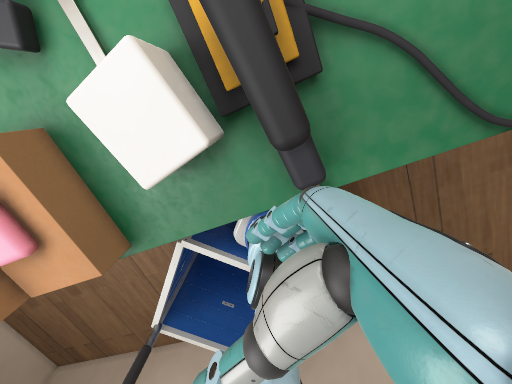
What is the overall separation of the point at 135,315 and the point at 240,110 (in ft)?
7.122

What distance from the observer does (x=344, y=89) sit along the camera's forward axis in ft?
1.420

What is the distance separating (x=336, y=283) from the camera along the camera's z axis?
0.077 m

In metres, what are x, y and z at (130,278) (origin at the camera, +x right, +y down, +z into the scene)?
(-1.006, 0.693, 1.718)

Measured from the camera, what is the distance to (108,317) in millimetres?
1939

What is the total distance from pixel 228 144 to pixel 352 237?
44.6 centimetres

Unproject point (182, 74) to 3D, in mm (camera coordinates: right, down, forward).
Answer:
(-148, -237, 432)

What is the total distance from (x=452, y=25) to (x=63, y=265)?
3.162 ft

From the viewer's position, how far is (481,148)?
1116 millimetres

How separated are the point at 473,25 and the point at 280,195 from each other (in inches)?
18.42

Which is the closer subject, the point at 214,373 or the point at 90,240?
the point at 214,373

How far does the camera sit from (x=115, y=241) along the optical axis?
59.7 centimetres

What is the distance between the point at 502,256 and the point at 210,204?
6.186 feet

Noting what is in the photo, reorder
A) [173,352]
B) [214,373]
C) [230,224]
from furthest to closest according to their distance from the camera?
[173,352], [230,224], [214,373]

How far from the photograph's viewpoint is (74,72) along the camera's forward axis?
465 millimetres

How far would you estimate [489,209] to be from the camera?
1239 mm

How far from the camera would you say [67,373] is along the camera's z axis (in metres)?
2.211

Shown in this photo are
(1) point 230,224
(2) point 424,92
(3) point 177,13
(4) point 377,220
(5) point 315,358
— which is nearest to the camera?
(4) point 377,220

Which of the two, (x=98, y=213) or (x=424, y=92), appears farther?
(x=98, y=213)

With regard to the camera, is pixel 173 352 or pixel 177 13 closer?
pixel 177 13

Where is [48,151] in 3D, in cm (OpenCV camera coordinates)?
(-49.6, -9.7, 51.2)

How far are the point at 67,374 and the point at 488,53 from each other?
11.977 feet

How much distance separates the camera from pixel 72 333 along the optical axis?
2.086m
